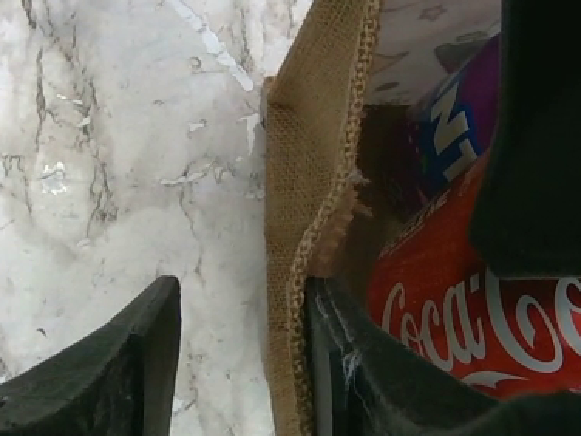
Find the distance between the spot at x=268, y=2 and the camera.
About 292 mm
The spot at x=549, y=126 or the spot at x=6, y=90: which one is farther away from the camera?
The spot at x=6, y=90
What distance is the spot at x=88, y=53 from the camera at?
About 278 mm
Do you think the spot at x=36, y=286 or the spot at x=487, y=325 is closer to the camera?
The spot at x=487, y=325
